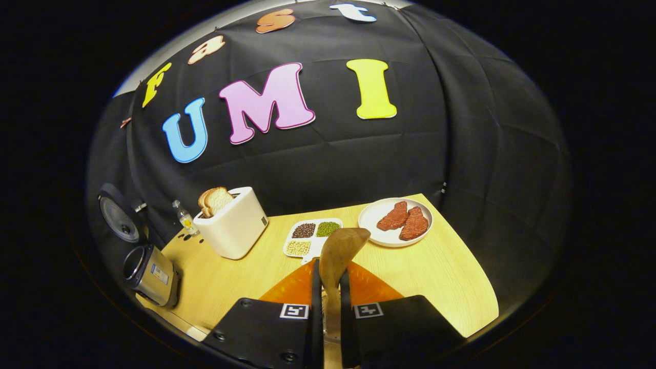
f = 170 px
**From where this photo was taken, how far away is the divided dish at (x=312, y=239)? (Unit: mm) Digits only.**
404

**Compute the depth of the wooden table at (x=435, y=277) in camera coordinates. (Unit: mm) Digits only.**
215

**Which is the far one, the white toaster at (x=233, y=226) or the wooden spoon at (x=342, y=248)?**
white toaster

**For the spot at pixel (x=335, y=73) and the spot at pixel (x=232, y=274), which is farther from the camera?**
spot at pixel (x=335, y=73)

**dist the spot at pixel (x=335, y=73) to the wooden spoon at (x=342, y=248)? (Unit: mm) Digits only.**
643

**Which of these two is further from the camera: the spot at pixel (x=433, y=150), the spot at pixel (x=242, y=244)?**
spot at pixel (x=433, y=150)

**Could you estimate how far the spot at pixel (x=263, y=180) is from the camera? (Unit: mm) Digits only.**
617

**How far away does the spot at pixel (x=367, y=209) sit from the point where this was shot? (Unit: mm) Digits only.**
456

